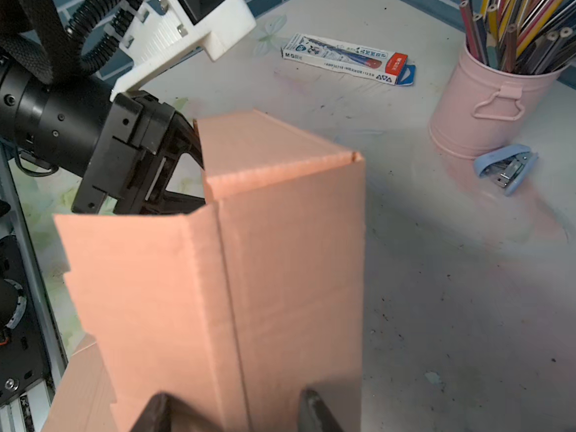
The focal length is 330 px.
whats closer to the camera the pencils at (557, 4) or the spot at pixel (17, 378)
The spot at pixel (17, 378).
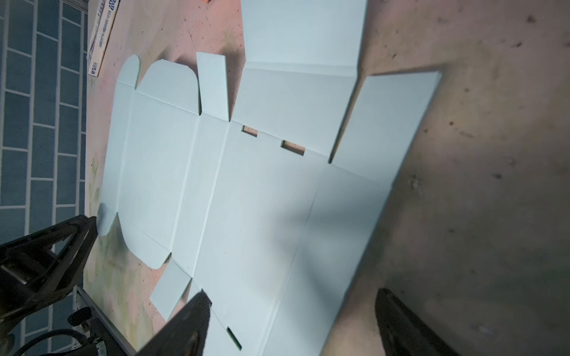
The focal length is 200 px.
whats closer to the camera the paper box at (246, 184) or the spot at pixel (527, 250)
The spot at pixel (527, 250).
